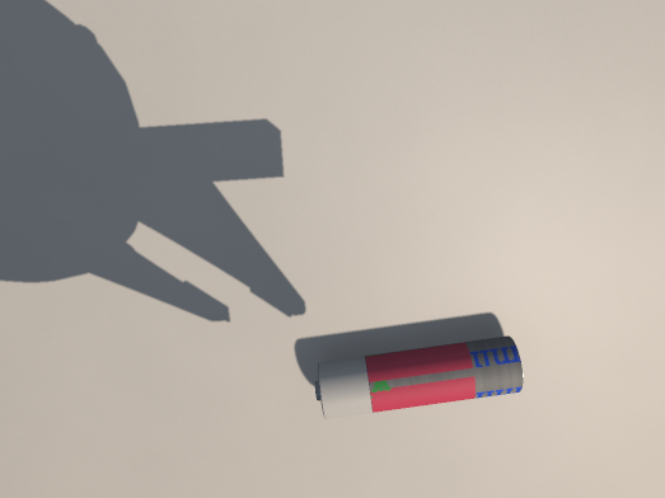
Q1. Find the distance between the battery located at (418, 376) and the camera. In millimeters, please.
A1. 150 mm.

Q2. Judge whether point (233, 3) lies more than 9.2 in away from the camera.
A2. No.

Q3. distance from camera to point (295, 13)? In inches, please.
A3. 5.0 in.

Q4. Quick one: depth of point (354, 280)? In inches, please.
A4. 6.0 in.

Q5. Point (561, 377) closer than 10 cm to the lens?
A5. No.

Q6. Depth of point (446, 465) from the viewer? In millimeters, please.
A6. 180 mm.

